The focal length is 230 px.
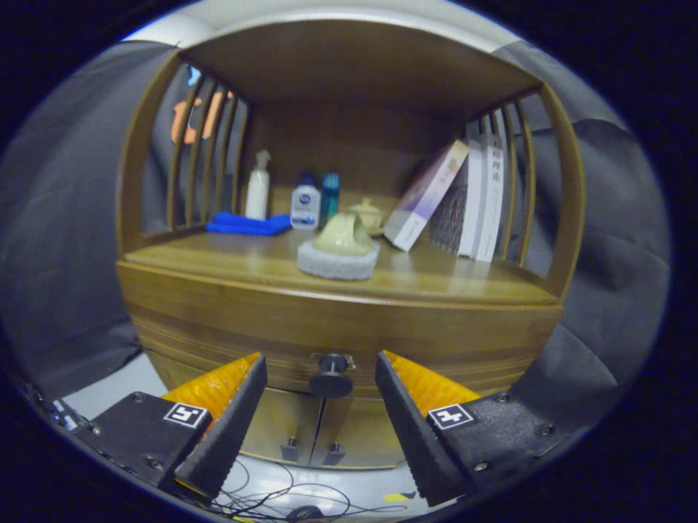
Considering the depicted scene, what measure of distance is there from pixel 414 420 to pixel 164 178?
1220 millimetres

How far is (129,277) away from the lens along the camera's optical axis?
0.175 metres

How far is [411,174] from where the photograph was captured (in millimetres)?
499

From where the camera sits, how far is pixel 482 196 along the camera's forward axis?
1.146 feet

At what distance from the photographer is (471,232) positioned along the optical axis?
1.215 ft

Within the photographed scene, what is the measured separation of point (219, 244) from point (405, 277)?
24.9 centimetres

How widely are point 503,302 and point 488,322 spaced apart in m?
0.029

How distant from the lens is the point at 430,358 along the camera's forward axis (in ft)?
0.656

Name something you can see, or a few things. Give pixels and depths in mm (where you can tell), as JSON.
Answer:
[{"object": "grey sponge", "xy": [337, 265], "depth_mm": 197}, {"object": "teal bottle", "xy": [330, 196], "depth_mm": 480}, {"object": "black drawer knob", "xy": [331, 375], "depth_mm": 150}, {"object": "scrubbing brush", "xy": [342, 234], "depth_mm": 211}, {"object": "small teapot", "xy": [366, 214]}, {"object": "white spray bottle", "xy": [257, 187], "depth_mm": 455}]

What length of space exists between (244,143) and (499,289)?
60.7cm

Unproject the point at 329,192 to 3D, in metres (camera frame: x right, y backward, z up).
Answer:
(-0.040, -0.476, 0.167)

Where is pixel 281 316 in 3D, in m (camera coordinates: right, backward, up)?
(-0.056, -0.185, -0.053)

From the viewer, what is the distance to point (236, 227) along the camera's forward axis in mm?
375

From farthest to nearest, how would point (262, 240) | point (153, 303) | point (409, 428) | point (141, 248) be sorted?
point (262, 240)
point (141, 248)
point (153, 303)
point (409, 428)

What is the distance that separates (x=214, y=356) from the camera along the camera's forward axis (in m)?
0.199

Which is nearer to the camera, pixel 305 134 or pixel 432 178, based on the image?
pixel 432 178

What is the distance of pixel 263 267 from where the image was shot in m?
0.217

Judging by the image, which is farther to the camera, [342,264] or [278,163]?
[278,163]
